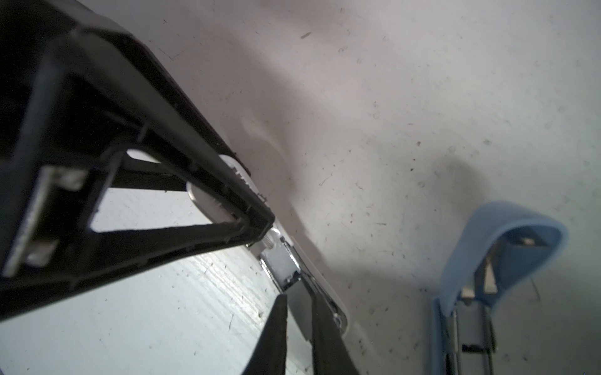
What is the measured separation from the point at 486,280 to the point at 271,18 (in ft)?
0.651

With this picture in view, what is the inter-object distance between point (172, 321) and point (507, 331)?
7.42 inches

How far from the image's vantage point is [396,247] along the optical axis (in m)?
0.124

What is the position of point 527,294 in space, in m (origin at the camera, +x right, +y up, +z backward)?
(0.125, -0.057, -0.115)

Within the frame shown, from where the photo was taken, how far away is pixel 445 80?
13.9cm

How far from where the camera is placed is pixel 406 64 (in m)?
0.142

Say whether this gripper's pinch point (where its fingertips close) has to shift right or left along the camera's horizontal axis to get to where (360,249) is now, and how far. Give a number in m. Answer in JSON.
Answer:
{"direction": "right", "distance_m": 0.037}

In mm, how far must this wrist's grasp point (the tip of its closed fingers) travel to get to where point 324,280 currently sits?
33

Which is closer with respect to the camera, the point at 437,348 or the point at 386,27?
the point at 437,348

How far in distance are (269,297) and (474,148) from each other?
0.151m

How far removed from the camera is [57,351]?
0.422 feet

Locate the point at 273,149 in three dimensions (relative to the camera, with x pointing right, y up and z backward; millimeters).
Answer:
(-17, 21, -139)

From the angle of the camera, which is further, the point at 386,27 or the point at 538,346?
the point at 386,27

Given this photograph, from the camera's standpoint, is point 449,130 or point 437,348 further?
point 449,130

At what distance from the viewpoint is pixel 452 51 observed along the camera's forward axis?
5.58 inches

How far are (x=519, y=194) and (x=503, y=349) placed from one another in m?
0.081

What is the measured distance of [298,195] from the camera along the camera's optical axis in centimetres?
13.3

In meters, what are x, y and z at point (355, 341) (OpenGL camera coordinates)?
(0.031, -0.082, -0.118)

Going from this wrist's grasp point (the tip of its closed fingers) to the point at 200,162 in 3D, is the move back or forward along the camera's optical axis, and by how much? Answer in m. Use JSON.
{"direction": "back", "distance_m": 0.031}

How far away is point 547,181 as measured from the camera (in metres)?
0.124

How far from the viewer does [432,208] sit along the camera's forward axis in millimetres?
126

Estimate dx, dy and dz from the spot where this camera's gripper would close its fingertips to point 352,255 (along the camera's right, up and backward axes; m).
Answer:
(0.032, 0.011, -0.030)

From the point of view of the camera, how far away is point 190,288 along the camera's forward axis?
5.08 inches

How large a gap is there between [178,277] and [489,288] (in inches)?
6.54

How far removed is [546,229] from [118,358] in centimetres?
21.6
